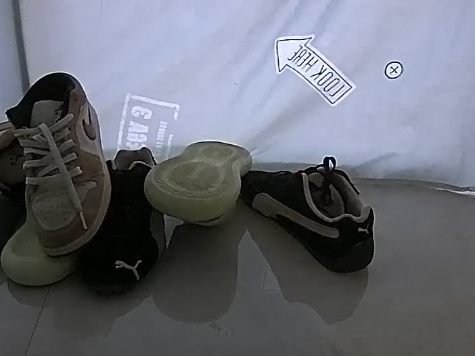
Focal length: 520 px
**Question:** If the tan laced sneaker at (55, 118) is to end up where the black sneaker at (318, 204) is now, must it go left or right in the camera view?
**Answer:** right

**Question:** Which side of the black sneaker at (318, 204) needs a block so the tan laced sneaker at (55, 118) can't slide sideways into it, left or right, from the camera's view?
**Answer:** left

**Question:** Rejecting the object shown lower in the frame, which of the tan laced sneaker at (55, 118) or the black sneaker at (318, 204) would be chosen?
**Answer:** the tan laced sneaker

